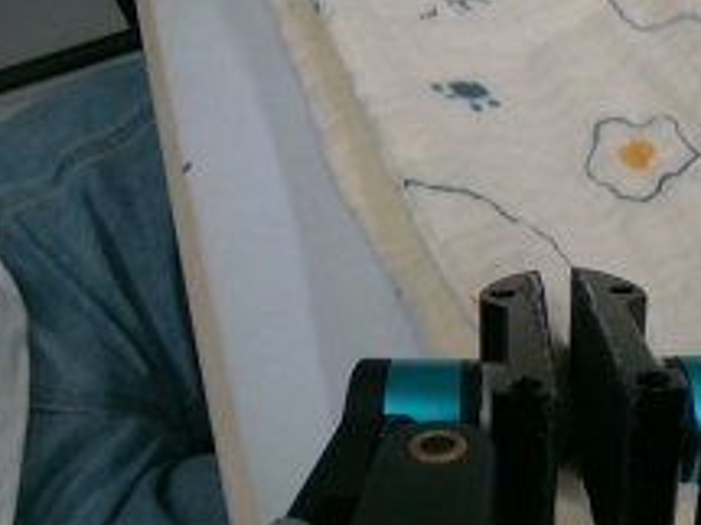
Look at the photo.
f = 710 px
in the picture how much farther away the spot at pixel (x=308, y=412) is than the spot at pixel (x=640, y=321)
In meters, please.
0.064m
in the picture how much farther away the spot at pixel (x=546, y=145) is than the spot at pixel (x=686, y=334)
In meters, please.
0.040m
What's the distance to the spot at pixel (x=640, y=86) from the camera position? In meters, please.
0.176m
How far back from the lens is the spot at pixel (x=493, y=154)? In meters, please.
0.178m
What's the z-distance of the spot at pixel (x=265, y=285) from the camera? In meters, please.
0.184m
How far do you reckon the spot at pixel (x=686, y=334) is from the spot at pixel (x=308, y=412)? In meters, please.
0.083m
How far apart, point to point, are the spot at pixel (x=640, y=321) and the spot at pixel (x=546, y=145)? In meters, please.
0.092m
